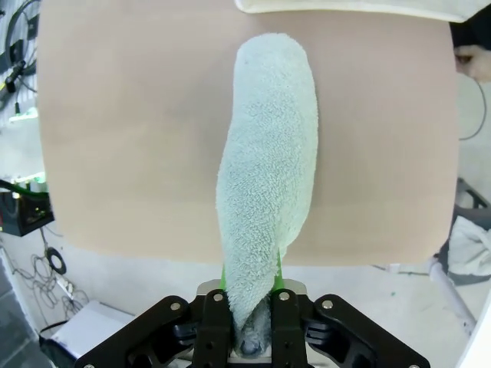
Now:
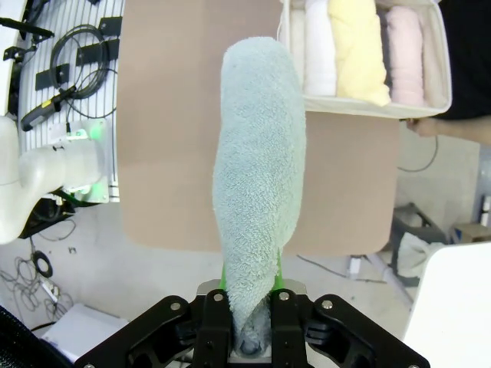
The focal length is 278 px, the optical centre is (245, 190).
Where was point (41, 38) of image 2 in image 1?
out of view
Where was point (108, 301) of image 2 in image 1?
[122, 298]
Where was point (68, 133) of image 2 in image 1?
[17, 114]
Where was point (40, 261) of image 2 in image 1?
[53, 257]
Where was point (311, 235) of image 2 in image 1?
[312, 235]
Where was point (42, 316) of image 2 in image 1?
[61, 313]
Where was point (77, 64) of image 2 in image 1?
[28, 38]
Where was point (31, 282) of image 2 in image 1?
[48, 279]
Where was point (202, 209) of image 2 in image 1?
[134, 195]
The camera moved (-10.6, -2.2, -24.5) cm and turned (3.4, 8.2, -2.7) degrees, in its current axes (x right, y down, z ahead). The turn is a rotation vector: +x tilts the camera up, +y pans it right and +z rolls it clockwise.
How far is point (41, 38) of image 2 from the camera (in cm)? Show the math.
Same point in image 1: out of view, so can't triangulate
Estimated depth ≈ 59.9 cm
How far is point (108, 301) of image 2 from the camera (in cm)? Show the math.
Same point in image 1: (122, 298)
Lens distortion: too large to triangulate
Estimated depth ≈ 170.0 cm
